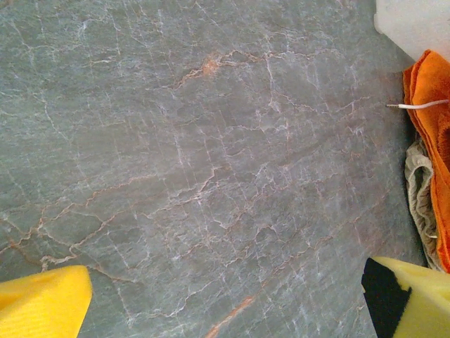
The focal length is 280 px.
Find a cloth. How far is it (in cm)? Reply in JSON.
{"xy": [418, 165], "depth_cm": 35.9}
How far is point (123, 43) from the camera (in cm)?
15.7
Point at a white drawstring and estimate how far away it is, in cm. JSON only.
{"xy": [441, 101], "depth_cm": 39.3}
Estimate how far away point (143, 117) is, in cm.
16.0
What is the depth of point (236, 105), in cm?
20.5
